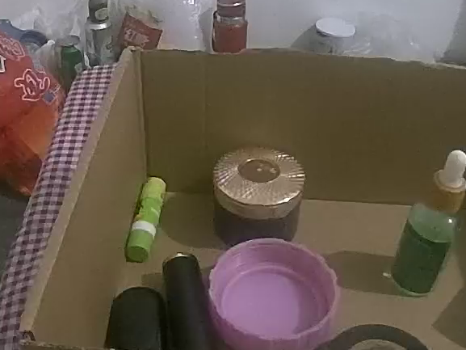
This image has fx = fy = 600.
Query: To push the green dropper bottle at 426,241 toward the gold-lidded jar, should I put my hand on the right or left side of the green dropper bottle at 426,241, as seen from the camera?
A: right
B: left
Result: A
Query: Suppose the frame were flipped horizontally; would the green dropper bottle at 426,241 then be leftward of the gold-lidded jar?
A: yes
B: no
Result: A
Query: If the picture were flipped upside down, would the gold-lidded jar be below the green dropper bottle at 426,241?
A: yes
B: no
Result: A
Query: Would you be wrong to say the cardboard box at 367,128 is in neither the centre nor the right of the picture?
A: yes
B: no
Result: A
